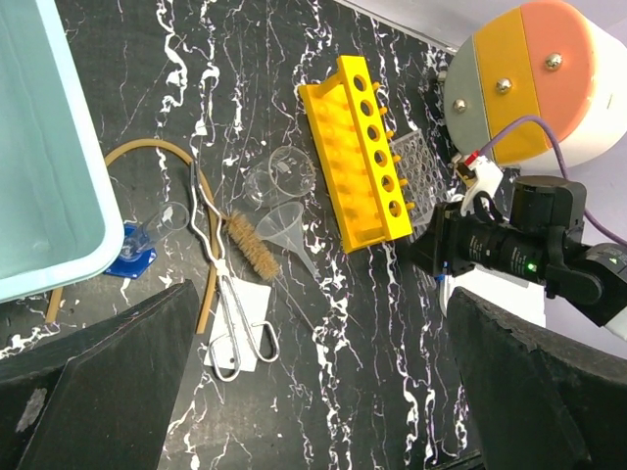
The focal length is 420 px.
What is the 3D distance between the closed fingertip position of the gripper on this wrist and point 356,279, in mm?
432

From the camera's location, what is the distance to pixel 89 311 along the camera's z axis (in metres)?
0.39

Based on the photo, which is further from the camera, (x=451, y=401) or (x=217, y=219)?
(x=451, y=401)

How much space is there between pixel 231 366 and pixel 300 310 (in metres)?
0.10

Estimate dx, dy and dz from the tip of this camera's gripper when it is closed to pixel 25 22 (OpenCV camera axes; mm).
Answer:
(-210, -173, 160)

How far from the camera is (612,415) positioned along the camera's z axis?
6.1 centimetres

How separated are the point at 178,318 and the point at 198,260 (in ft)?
1.10

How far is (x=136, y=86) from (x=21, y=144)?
0.13 metres

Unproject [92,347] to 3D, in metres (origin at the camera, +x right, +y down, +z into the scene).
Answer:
(-0.045, 0.023, 0.088)

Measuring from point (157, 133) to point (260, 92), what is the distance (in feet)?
0.49

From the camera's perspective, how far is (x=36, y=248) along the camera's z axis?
1.231 feet

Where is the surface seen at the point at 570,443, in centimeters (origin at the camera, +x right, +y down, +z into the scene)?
(4.5, 3.6, 7.1)

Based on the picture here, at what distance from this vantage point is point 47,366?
0.249 feet

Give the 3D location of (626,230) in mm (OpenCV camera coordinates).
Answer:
(556, -8, 729)

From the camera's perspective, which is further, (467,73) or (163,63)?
(467,73)

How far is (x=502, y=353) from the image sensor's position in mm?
99

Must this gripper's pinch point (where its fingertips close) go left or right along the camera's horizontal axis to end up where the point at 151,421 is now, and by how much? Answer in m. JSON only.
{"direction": "left", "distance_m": 0.045}

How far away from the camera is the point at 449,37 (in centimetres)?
78.8

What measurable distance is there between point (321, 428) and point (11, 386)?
1.625 feet

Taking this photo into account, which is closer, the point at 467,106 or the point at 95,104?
the point at 95,104

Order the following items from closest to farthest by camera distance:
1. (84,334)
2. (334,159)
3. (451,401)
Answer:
(84,334)
(334,159)
(451,401)

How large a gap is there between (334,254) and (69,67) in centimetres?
36.4

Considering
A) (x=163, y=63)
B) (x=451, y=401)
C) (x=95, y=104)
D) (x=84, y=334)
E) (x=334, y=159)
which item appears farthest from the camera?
(x=451, y=401)

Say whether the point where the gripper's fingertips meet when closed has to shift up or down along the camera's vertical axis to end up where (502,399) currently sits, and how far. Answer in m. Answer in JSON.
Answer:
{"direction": "down", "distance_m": 0.020}

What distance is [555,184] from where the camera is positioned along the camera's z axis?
1.426ft

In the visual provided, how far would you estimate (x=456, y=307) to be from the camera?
0.444ft

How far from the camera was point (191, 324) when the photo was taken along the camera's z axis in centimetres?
14.7
